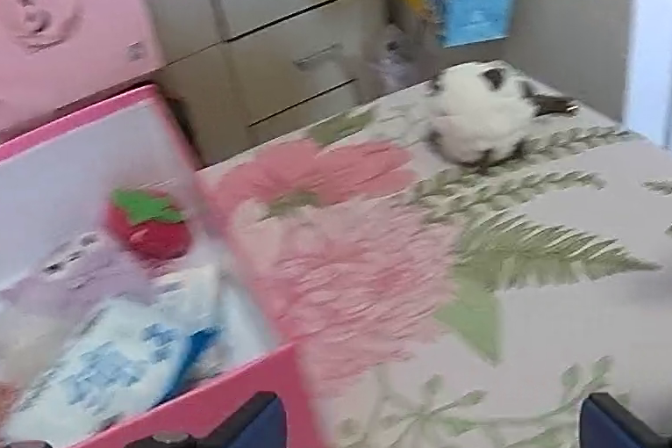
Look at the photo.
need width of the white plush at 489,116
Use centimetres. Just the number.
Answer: 8.8
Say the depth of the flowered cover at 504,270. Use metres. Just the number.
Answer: 0.414
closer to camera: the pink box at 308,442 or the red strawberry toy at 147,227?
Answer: pink box
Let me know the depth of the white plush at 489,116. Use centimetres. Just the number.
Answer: 46.3
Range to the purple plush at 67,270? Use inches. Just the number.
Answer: 15.2
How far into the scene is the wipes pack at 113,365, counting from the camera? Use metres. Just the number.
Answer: 0.319
